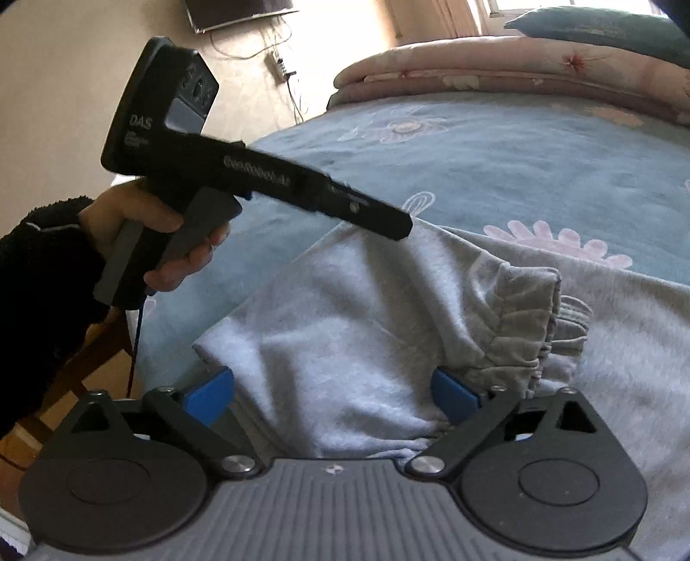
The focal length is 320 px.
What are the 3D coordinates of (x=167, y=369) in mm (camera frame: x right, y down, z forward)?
(-138, 60, 237)

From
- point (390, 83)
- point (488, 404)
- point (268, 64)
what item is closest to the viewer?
point (488, 404)

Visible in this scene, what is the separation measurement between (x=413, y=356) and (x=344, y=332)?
0.045m

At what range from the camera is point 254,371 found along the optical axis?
0.607 ft

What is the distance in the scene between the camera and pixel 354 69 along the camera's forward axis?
1.086 metres

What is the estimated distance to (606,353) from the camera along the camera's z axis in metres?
0.118

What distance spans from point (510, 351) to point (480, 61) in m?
0.975

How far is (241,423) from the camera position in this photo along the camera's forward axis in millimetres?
167

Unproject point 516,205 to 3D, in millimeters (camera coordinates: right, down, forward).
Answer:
(165, -83, 251)

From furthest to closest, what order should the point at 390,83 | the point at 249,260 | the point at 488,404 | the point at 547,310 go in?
the point at 390,83 → the point at 249,260 → the point at 547,310 → the point at 488,404

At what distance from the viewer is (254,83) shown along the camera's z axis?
4.832ft

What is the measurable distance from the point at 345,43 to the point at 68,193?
1871 mm

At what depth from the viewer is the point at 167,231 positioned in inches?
6.94

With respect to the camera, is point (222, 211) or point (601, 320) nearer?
point (601, 320)

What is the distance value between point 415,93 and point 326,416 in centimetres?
110.8

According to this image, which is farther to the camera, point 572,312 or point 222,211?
point 222,211

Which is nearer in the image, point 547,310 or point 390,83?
point 547,310

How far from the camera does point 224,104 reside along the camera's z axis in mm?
1431

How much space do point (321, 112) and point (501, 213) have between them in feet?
6.018

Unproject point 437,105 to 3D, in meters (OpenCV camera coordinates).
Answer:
(0.245, -0.452, 0.641)

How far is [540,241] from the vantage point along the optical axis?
208 millimetres

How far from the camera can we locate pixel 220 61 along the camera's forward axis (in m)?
1.309

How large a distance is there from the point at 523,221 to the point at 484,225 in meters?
0.036
